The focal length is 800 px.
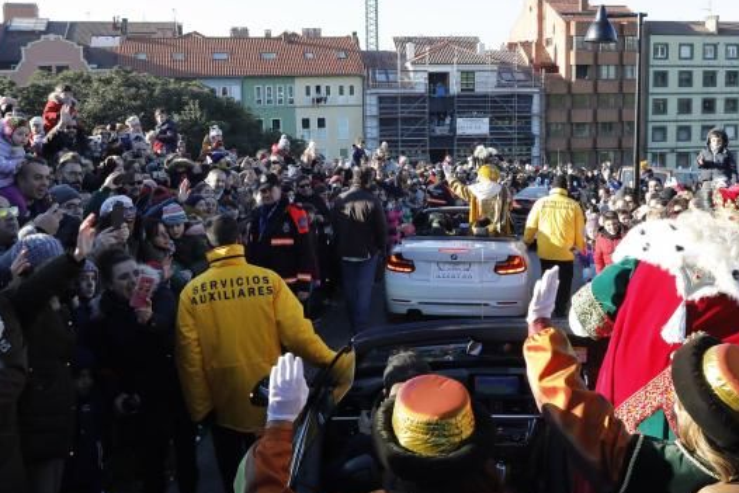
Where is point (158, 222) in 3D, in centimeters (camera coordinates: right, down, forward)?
(-144, -18, 569)

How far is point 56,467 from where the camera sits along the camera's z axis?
4151 millimetres

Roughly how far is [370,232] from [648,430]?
18.6 feet

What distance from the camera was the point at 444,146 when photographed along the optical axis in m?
64.1

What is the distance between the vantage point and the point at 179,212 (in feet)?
21.3

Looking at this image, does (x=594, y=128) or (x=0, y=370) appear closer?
(x=0, y=370)

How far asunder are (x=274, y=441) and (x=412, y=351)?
133cm

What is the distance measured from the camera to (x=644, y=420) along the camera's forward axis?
108 inches

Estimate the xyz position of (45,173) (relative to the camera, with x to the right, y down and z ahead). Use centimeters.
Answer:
(-254, -60, 658)

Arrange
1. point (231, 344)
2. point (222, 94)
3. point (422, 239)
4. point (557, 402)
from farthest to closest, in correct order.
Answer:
point (222, 94)
point (422, 239)
point (231, 344)
point (557, 402)

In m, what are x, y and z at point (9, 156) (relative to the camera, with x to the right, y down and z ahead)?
(-3.11, -0.81, 7.25)

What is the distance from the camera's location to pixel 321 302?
9829mm

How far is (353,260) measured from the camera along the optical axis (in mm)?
8346

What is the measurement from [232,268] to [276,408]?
2.03 m

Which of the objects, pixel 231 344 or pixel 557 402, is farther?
pixel 231 344

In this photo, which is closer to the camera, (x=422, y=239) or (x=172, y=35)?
(x=422, y=239)

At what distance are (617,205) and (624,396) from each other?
7293 millimetres

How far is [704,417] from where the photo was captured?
2099 millimetres

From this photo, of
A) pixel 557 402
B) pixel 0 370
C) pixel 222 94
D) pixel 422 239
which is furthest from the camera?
pixel 222 94

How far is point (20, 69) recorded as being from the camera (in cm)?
5816

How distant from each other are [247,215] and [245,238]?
1535mm

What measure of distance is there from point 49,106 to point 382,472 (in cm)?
847

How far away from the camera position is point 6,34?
65995 mm
